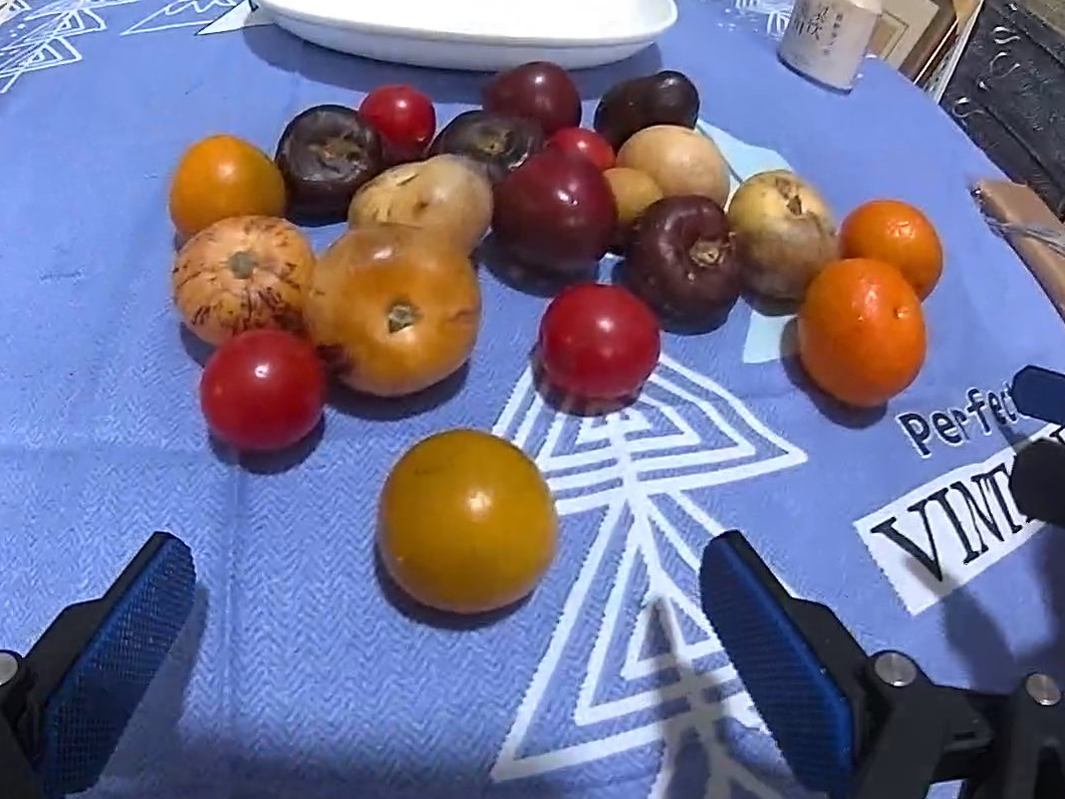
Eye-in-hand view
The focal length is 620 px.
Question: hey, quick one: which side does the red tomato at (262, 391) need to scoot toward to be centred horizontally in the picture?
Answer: right

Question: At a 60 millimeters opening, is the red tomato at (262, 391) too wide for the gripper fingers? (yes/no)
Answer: no

